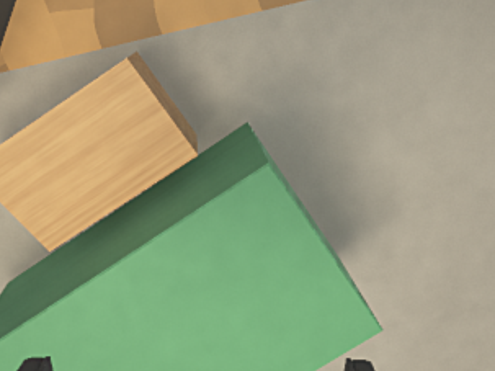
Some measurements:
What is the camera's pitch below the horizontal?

~66 degrees

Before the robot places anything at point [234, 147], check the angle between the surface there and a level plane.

~90 degrees

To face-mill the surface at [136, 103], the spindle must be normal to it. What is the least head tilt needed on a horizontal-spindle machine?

~90 degrees

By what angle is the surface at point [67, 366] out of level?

~0 degrees

